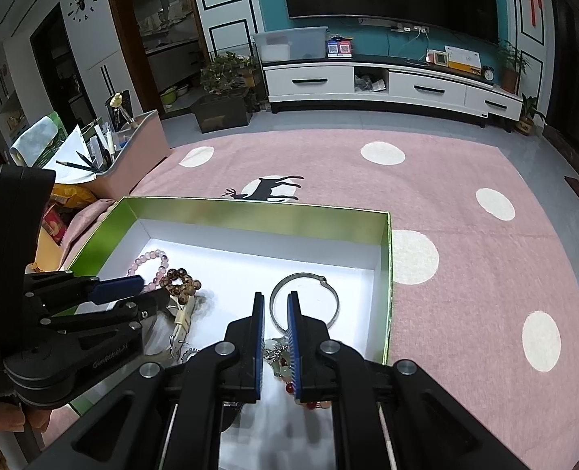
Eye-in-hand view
**Question:** How much distance separates the camera from point (270, 219)? Reply in plain English.
**Answer:** I'd estimate 20.4 centimeters.

**Question:** At what distance from the camera does point (290, 25) appear? Reply in plain English.
**Answer:** The camera is 136.5 centimeters from point (290, 25).

**Question:** how much behind point (337, 372) is point (88, 206)
Reply in plain English.
**Answer:** The gap is 29.1 centimeters.

